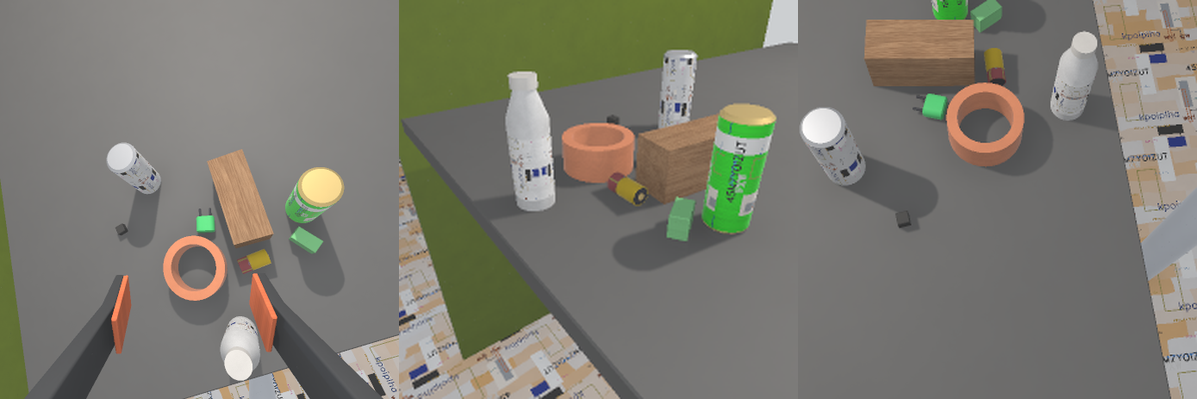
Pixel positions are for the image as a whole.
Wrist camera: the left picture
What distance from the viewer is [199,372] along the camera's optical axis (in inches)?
17.11

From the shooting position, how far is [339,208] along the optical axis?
0.464 meters

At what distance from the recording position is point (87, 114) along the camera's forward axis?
0.612 m

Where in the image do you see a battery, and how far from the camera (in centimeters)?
(253, 261), 44.0 centimeters

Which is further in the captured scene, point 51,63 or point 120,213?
point 51,63

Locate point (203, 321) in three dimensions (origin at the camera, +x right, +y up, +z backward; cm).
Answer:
(0.5, -21.1, -45.4)

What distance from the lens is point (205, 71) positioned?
0.580m

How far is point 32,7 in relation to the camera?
2.464 feet

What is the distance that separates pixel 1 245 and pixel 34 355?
1.100ft

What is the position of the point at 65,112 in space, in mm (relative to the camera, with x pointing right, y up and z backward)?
(-339, 218, -626)

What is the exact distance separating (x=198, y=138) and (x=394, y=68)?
14.49 inches

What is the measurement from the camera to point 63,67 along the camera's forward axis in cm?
66.5

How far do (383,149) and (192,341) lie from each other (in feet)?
1.514

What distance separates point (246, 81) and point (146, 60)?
0.249 metres

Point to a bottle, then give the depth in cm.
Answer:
(239, 347), 30.2 cm

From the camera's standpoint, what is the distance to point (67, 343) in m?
0.482

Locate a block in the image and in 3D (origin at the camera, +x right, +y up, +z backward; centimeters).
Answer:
(239, 199), at (6.1, 0.0, -42.1)

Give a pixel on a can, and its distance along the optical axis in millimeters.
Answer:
(314, 194), 345 millimeters

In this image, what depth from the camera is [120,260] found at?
506 mm

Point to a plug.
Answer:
(205, 222)
